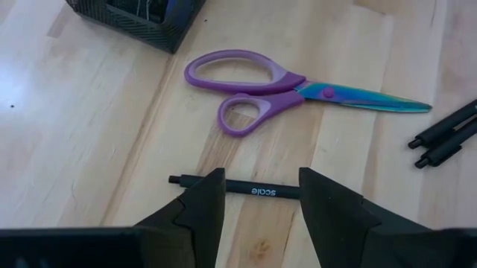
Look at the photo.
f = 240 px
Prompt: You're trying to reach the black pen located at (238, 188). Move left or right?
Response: Left.

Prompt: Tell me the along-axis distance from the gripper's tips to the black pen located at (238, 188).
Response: Roughly 7.8 centimeters.

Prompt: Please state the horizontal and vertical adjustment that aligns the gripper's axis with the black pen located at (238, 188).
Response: Left by 1.2 centimeters; down by 5.5 centimeters.

